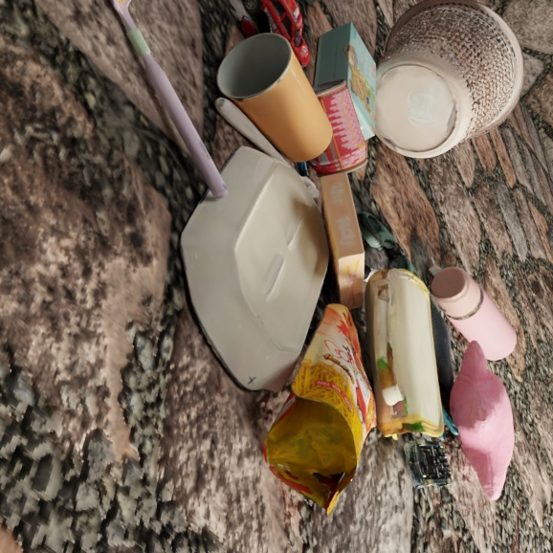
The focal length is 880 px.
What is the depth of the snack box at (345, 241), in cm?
85.4
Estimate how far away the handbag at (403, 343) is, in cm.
86.6
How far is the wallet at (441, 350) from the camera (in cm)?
114.3
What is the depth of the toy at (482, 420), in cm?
111.0
